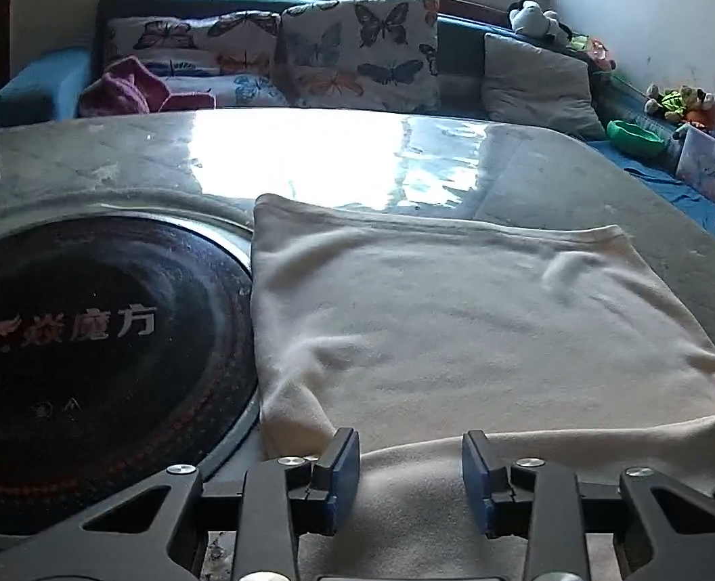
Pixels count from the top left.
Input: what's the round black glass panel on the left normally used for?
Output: Cooking or heating food
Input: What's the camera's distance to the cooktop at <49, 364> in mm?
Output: 207 mm
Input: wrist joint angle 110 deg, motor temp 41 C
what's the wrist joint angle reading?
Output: 110 deg
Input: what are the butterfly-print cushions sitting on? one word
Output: Sofa
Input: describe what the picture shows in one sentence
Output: A two-jaw gripper is over a beige cloth lying on a shiny table beside a round black panel, with cushions and soft toys in the background.
